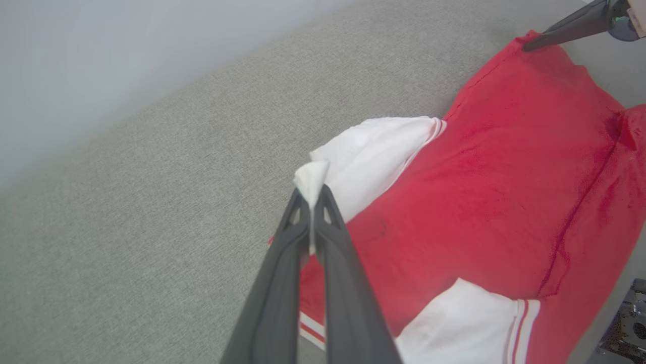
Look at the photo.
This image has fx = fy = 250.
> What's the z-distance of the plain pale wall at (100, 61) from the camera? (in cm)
Around 39.3 centimetres.
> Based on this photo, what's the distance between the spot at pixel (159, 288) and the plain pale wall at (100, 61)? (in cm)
Around 40.7 centimetres.
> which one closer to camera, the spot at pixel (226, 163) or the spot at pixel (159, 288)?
The spot at pixel (159, 288).
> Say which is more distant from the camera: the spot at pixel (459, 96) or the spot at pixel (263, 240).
The spot at pixel (459, 96).
